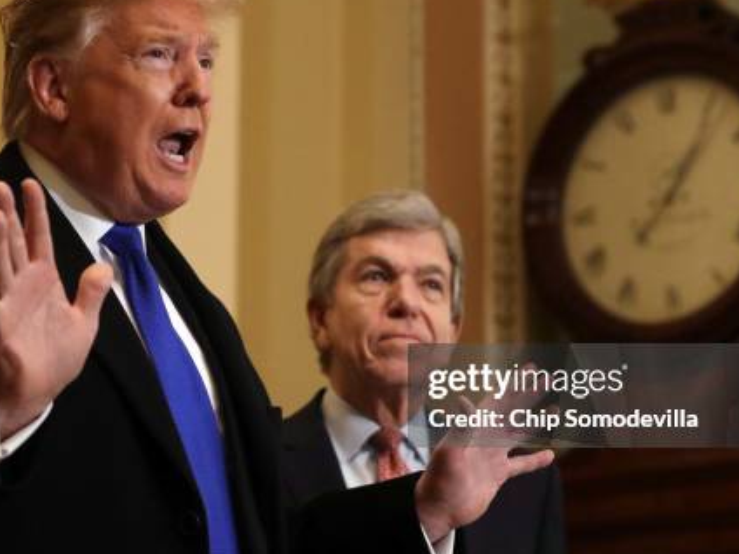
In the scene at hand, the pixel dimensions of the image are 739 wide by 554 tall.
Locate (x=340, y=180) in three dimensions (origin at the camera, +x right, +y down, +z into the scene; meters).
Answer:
(-0.08, -0.28, 4.96)

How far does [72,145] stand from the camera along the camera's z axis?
6.62 feet

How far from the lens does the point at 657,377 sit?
1931mm

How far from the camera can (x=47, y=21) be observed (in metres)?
2.07

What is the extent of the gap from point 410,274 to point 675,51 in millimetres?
2259

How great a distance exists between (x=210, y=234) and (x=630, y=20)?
168 cm

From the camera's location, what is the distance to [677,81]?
16.4 feet

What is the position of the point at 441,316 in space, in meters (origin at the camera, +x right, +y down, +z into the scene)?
(0.12, 0.07, 2.98)

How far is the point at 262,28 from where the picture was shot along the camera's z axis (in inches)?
188

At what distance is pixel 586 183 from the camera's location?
5.20 metres

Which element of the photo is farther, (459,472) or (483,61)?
(483,61)

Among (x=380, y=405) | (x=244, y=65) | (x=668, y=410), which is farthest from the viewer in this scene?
(x=244, y=65)

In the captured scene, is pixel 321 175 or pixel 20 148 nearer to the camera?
pixel 20 148

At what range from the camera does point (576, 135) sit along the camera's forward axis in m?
5.22

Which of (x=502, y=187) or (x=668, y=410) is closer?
(x=668, y=410)

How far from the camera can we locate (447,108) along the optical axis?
212 inches

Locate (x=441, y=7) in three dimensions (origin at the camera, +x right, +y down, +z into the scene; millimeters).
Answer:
(226, -843, 5409)

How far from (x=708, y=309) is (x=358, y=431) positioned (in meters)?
2.15

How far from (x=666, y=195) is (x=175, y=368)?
3.32 m

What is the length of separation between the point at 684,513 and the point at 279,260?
4.15 ft

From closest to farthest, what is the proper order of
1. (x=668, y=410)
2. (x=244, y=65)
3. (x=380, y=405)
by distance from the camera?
(x=668, y=410) < (x=380, y=405) < (x=244, y=65)

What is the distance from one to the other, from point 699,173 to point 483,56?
0.90 m

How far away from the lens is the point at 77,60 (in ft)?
6.70
